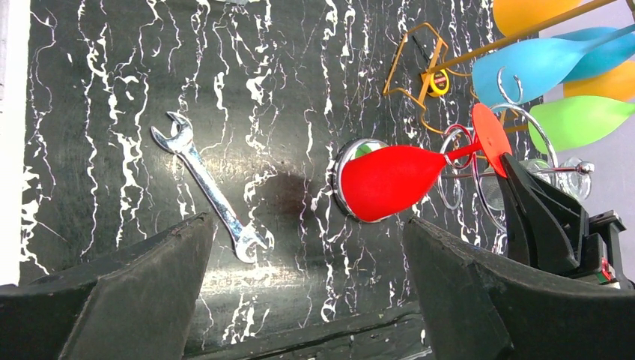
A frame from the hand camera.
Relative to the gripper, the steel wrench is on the left.
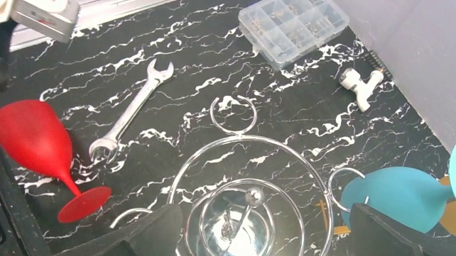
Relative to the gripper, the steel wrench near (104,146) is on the left.
